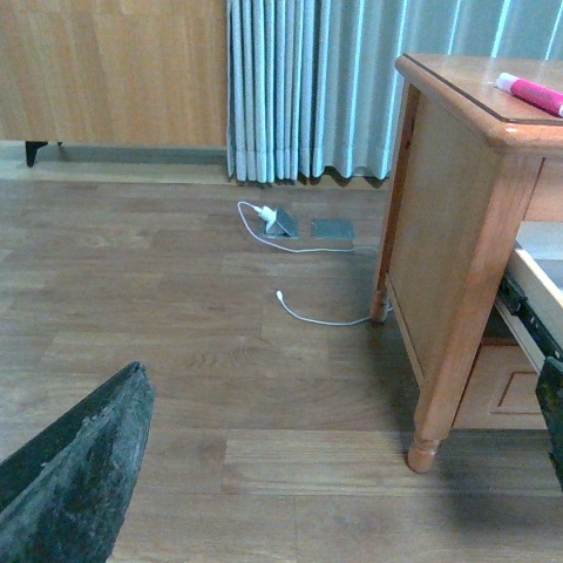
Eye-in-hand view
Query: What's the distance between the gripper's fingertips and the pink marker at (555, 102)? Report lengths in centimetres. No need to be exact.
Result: 41cm
